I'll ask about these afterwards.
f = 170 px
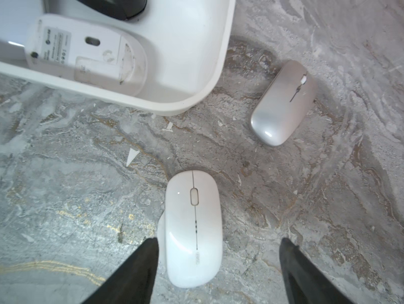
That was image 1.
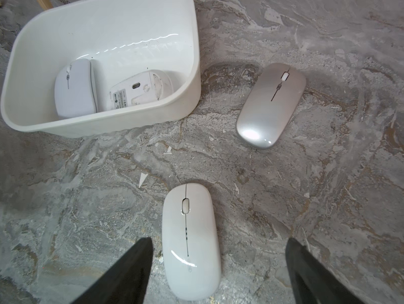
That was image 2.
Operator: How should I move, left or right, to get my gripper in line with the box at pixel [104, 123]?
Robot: left
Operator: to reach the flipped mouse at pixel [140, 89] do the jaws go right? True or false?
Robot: False.
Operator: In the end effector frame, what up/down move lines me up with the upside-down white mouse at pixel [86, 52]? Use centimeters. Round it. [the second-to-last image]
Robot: 9 up
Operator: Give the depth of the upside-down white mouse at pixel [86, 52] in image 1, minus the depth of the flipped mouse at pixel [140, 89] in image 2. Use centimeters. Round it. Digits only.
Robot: -7
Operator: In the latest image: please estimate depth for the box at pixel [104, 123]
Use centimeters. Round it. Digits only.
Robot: 20
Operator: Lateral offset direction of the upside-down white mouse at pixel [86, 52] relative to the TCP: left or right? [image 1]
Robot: left
